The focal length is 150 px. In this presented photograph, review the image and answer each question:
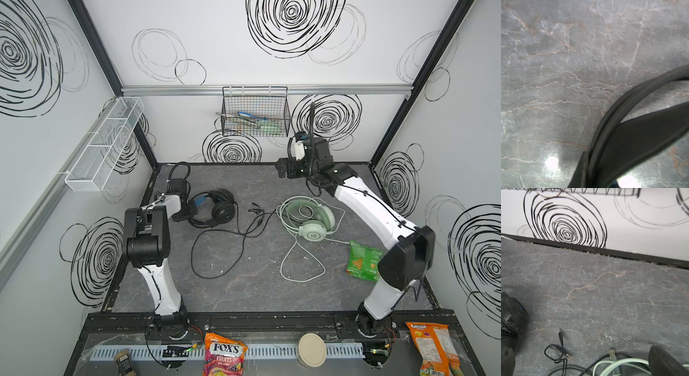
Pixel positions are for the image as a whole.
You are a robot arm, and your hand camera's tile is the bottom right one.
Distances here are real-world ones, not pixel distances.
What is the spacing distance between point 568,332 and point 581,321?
0.04 metres

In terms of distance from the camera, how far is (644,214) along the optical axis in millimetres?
376

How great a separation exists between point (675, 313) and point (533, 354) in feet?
1.22

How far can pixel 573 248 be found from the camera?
52.3 centimetres

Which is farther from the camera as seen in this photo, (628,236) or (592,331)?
(628,236)

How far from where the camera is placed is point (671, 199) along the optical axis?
328mm

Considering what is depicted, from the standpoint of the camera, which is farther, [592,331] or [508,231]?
[508,231]

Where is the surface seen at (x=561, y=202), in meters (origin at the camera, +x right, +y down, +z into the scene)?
(-0.103, -0.227, 0.415)

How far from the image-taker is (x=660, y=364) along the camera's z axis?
0.09 m

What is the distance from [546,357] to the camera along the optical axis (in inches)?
14.49

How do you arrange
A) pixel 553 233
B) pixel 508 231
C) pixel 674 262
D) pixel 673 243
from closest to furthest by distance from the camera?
pixel 673 243 → pixel 674 262 → pixel 553 233 → pixel 508 231

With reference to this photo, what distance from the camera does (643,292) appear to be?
413 millimetres

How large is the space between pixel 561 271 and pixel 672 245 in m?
0.34

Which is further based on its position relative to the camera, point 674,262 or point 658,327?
point 674,262

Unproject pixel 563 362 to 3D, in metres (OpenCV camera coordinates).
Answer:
(-0.078, 0.181, 0.355)

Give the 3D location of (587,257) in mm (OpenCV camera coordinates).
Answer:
(-28, -79, 484)

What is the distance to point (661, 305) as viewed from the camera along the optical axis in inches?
15.49

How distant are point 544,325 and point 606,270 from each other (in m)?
0.24

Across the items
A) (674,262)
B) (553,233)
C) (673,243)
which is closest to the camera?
(673,243)

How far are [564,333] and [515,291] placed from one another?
21.4 centimetres

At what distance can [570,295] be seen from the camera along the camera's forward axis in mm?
432

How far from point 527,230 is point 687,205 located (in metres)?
0.54

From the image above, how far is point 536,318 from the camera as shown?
413mm
